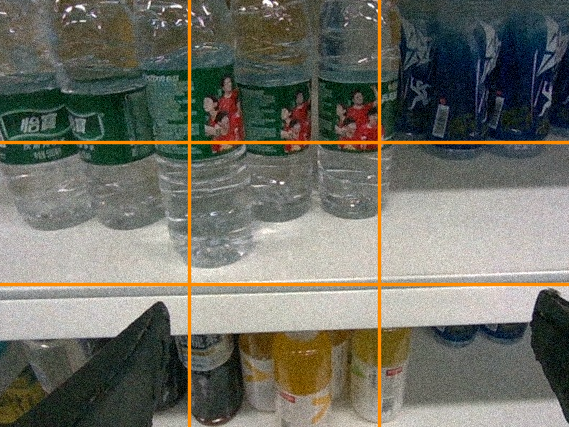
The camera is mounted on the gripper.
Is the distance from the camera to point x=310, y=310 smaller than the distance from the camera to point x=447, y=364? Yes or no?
Yes.
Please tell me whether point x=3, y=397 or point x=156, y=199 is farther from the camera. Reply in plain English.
Point x=3, y=397, it's more distant.
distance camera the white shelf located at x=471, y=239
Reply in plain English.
I'd estimate 33.6 cm.
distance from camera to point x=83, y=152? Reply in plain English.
That's 33.4 cm.
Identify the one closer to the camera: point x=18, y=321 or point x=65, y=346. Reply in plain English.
Point x=18, y=321, by the look of it.
